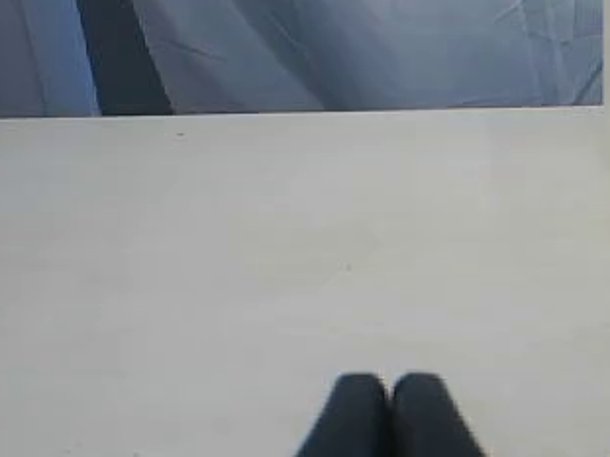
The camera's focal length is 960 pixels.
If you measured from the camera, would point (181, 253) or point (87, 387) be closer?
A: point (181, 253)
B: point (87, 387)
B
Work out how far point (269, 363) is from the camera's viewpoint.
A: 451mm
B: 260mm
A
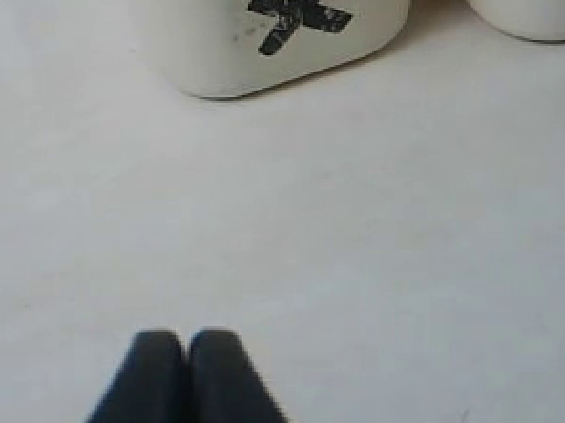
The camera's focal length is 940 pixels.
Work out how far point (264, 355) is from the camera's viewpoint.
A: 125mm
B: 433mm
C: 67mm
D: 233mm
B
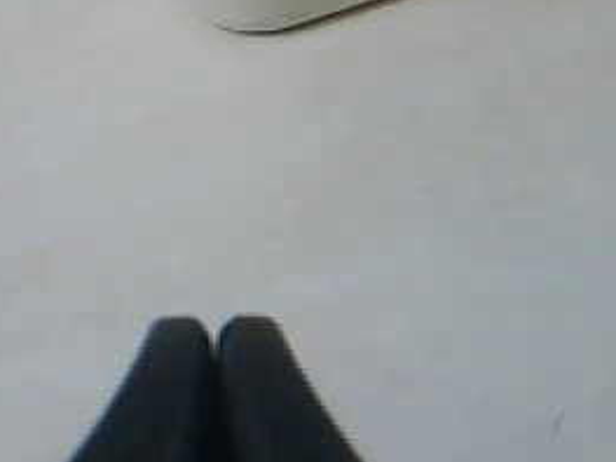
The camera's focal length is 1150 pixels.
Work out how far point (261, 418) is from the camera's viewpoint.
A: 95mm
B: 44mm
A
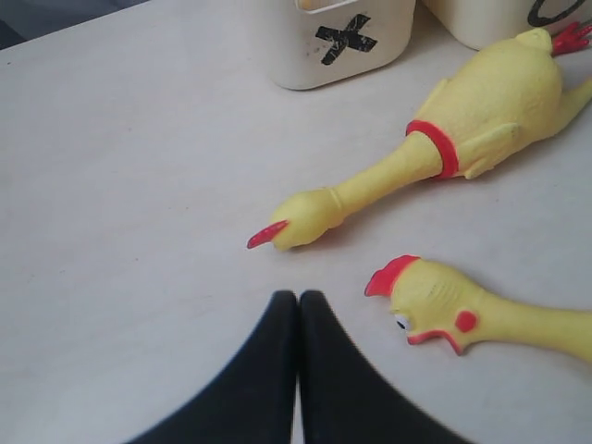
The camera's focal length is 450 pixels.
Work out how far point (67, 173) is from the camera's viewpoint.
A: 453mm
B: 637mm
A
